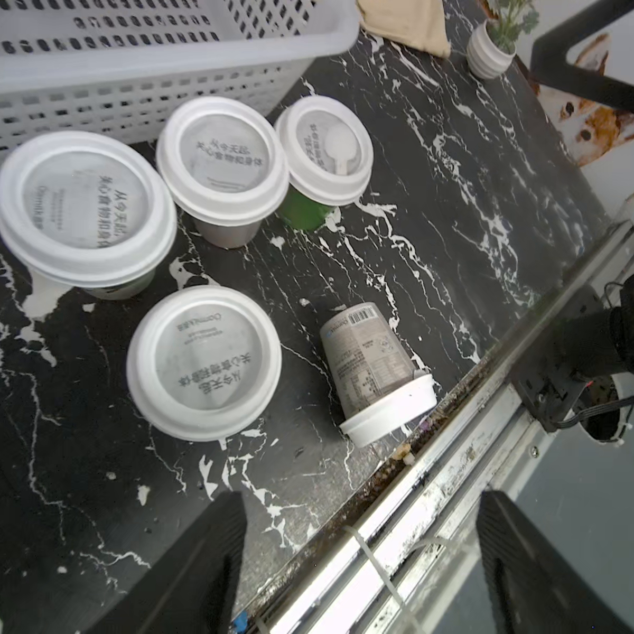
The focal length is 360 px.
If the cup lid seen at 324,135 should be pushed toward the yogurt lid seen at 204,346, do the fingers go on its left or right side in the camera image?

right

Suppose two copies of the yogurt lid seen at 204,346 slid sideways at the same speed in opposite directions. Which way, left or right, is the one that exits the photo first going?

left

